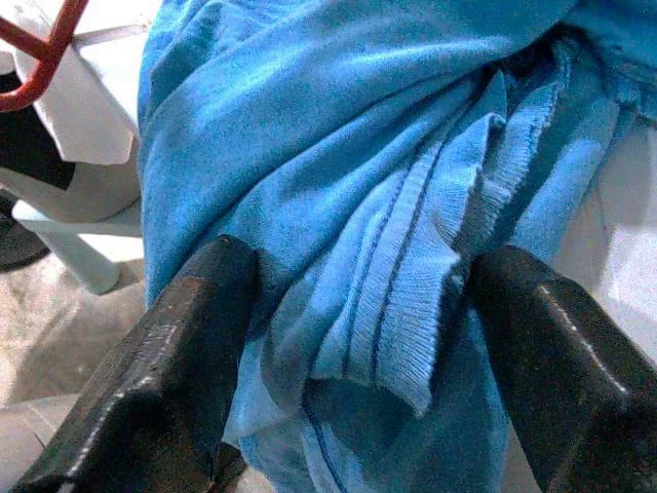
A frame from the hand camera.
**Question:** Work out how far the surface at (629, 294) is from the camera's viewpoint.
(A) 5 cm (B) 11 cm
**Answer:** B

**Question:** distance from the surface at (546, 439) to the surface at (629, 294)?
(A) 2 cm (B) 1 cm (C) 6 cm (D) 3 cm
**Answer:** C

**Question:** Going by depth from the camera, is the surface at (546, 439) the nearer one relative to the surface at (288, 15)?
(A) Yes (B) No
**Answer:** A

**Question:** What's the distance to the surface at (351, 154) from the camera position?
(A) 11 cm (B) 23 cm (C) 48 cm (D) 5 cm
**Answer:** A

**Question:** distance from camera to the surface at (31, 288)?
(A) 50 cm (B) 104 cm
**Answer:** B

